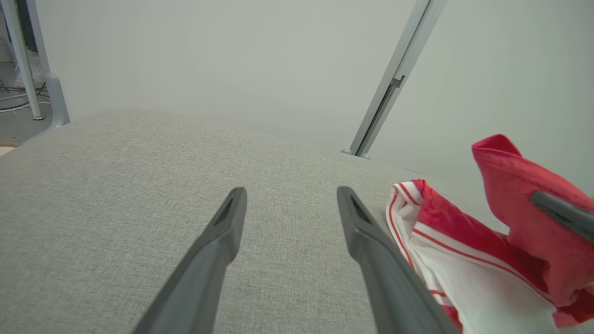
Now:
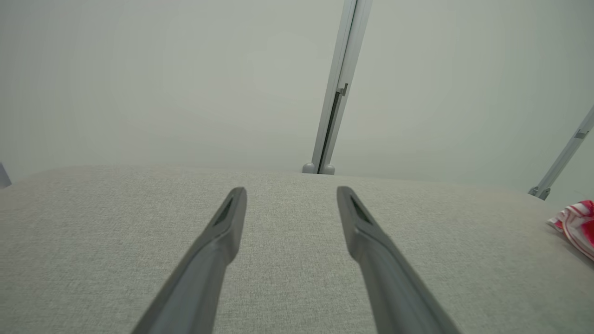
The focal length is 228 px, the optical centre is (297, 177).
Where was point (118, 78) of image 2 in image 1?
[187, 34]
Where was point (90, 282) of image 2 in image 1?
[186, 203]
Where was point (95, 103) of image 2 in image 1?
[161, 55]
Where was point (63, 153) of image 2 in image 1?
[123, 97]
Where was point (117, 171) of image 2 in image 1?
[189, 119]
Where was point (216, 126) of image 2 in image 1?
[267, 96]
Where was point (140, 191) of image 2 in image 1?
[213, 139]
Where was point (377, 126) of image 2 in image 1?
[423, 124]
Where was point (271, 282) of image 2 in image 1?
[337, 235]
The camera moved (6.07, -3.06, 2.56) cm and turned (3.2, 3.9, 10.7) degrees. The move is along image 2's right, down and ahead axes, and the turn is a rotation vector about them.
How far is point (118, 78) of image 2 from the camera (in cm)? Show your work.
In image 1: (187, 34)
Lens distortion: too large to triangulate
Depth ≈ 55.9 cm
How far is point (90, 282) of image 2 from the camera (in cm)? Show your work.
In image 1: (186, 203)
Lens distortion: too large to triangulate
Depth ≈ 18.3 cm
